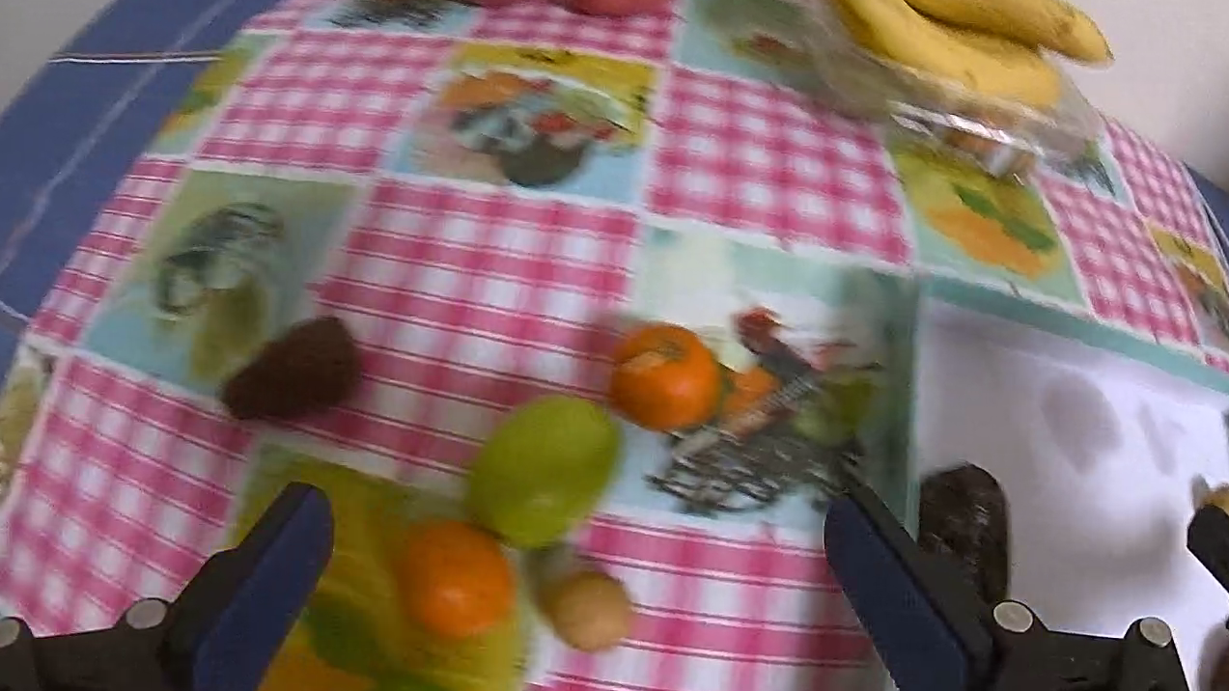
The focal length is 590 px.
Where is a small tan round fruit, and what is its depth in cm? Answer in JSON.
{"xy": [587, 610], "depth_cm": 14.9}
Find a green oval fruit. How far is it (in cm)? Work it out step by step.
Pixel: (545, 469)
Edges: (496, 534), (594, 401)
Size in the image = sqrt((594 - 496)^2 + (534 - 401)^2) = 165 px
Physical size ≈ 4.8 cm
Depth = focal length * physical size / size in the image = 590 * 4.8 / 165 = 17.2 cm
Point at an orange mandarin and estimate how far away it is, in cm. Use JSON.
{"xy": [459, 576], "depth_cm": 14.6}
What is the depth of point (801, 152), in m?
0.268
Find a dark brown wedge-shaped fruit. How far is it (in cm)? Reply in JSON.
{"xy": [294, 373], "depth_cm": 18.1}
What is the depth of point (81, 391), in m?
0.196
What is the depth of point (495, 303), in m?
0.225
